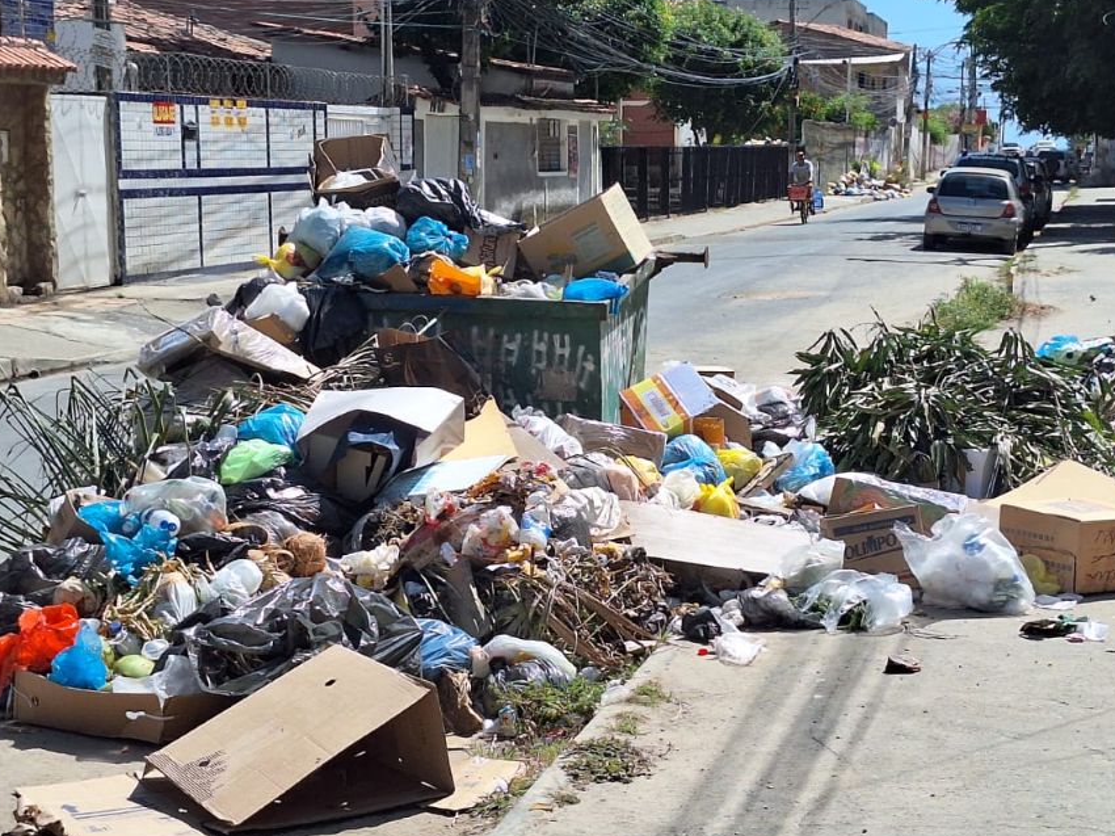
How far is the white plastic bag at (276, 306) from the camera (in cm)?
874.2
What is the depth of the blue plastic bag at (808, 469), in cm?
922.7
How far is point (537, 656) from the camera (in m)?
6.332
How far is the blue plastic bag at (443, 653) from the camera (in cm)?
614.5
